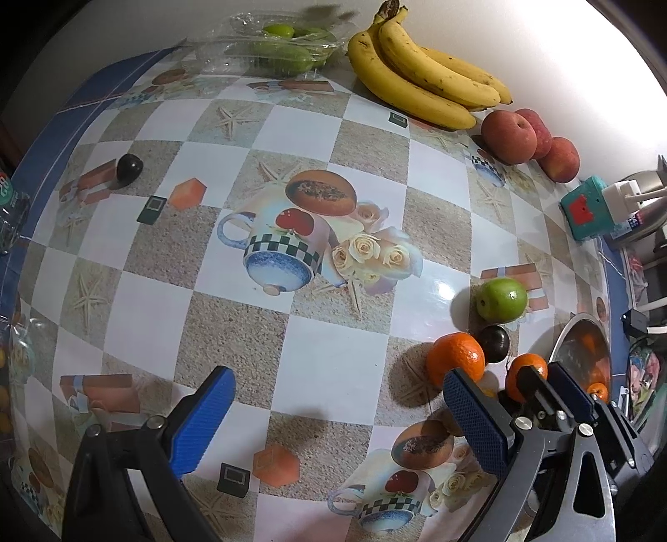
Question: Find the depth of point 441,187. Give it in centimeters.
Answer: 20.4 centimeters.

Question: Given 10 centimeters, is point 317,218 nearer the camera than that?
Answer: Nope.

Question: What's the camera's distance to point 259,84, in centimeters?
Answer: 20.0 centimeters.

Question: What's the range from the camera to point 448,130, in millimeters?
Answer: 233 millimeters.

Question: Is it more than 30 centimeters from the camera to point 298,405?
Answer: Nope.

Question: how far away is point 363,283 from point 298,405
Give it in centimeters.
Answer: 9.0 centimeters.

